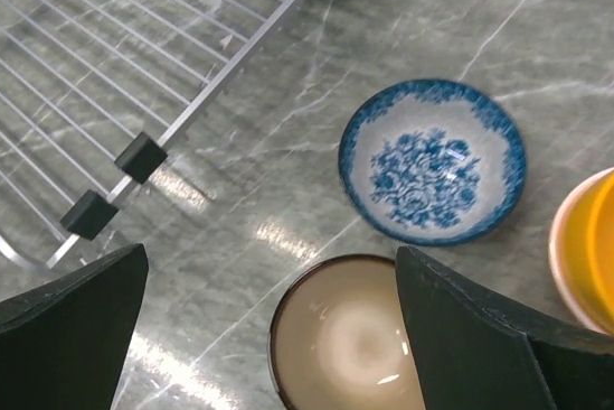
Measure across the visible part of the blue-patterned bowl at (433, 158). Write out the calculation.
Real size ≈ 11.8 cm
Opposite edges: (339, 162), (526, 162)
Size in the image = 526 - 339 = 187 px
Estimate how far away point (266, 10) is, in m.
0.419
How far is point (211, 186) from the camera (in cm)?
37.4
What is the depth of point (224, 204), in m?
0.367
